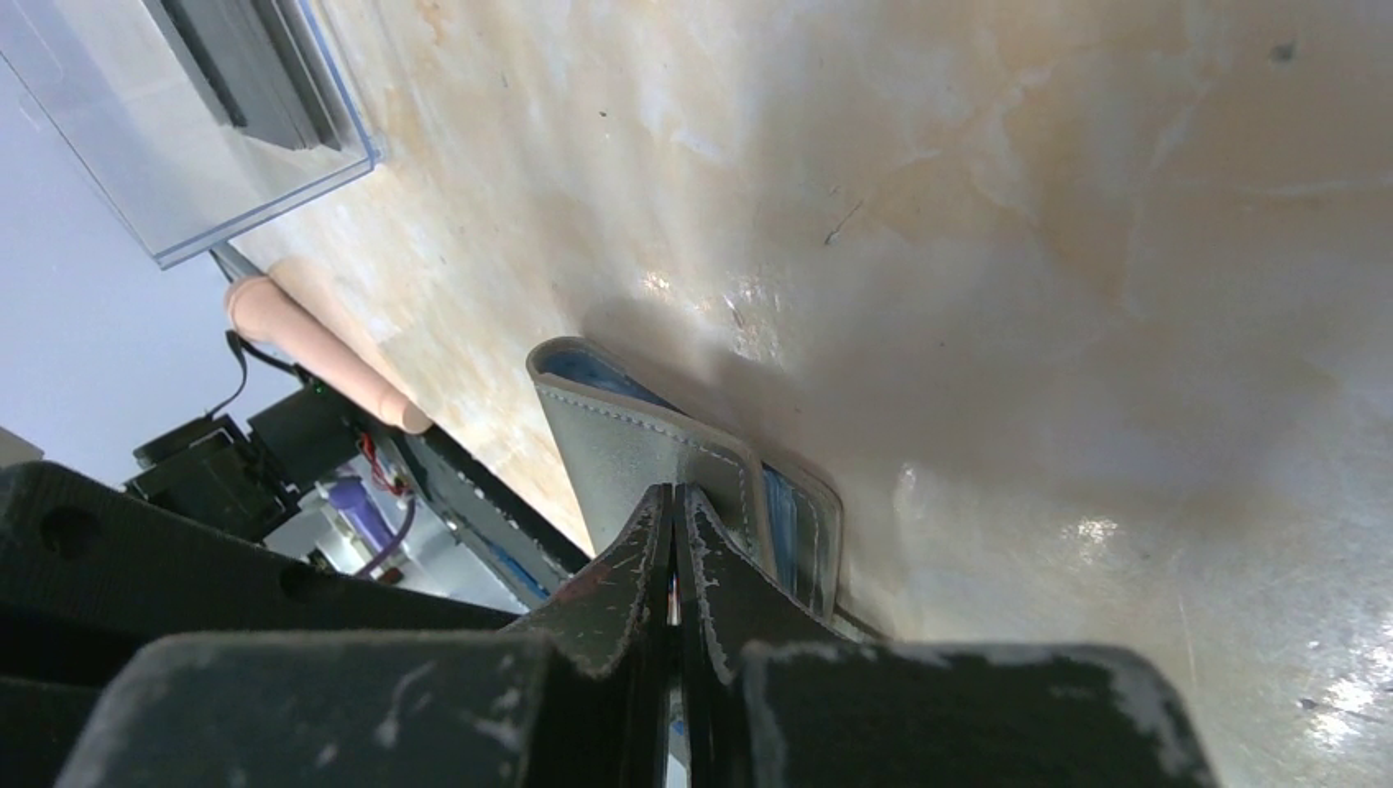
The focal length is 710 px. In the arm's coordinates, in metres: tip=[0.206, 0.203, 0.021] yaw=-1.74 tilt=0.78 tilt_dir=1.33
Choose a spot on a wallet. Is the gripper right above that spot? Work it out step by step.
Wallet: pixel (631, 444)
Where the gripper would land: (723, 459)
Gap right in the picture ≈ -0.016 m
Gap up in the picture ≈ 0.003 m
Picture right, in the arm's axes = (cos(yaw), sin(yaw)) = (cos(-1.74), sin(-1.74)) = (-0.168, -0.986)
Picture up, in the arm's axes = (-sin(yaw), cos(yaw)) = (0.986, -0.168)
Move = gap right * picture right + gap up * picture up = -0.016 * (-0.168, -0.986) + 0.003 * (0.986, -0.168) = (0.006, 0.015) m
New position = tip + move = (0.206, 0.203) + (0.006, 0.015) = (0.212, 0.218) m
Length of the move = sqrt(0.006^2 + 0.015^2) = 0.016 m
Lined up (within 0.02 m)? 0.016 < 0.02, so yes
